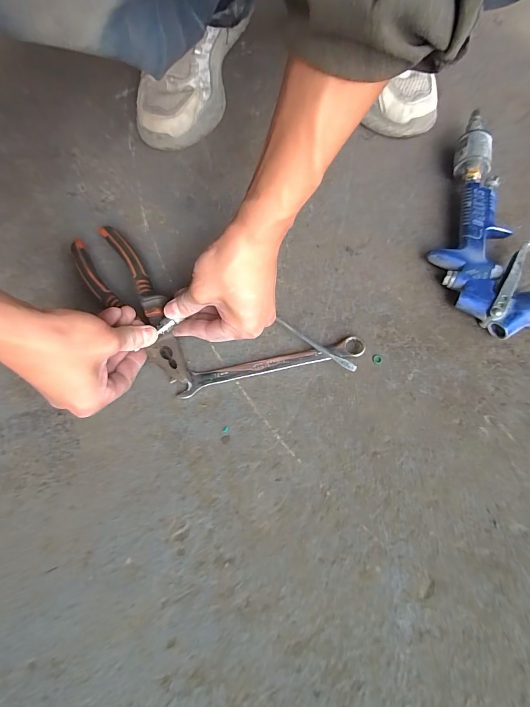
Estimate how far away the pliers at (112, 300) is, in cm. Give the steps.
Edges: (100, 233), (187, 371)
Actual size parallel to the image plane ~ 16.3 cm
Size in pixels = sqrt((187 - 100)**2 + (371 - 233)**2) = 163 px
Focal length ~ 350 px
Distance = focal length * actual size / size in pixels = 350 * 16.3 / 163 = 35.0 cm
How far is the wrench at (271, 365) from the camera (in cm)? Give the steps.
Edges: (176, 393), (365, 347)
Actual size parallel to the image plane ~ 18.3 cm
Size in pixels = sqrt((365 - 176)**2 + (393 - 347)**2) = 195 px
Distance = focal length * actual size / size in pixels = 350 * 18.3 / 195 = 32.8 cm
